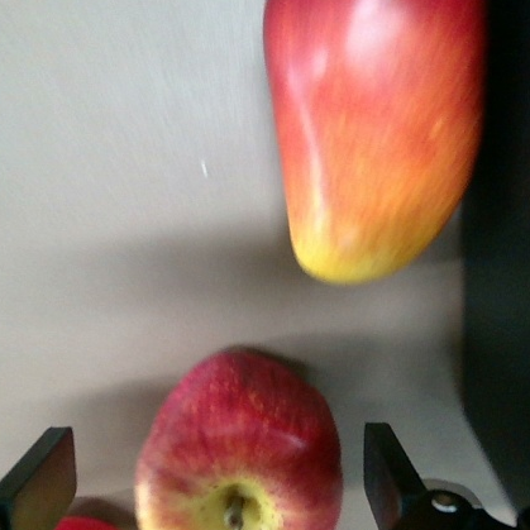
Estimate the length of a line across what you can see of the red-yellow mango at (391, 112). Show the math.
Real span: about 5.8 cm
Edges: (273, 112), (483, 112)
Span in pixels = 483 - 273 = 210 px
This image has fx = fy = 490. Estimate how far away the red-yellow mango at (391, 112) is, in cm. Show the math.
Depth = focal length * real span / span in pixels = 490 * 5.8 / 210 = 13.5 cm
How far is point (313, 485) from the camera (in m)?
0.142
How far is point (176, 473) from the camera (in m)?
0.142
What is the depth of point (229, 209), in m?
0.186
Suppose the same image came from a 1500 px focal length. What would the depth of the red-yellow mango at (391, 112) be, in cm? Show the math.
Depth = focal length * real span / span in pixels = 1500 * 5.8 / 210 = 41.4 cm
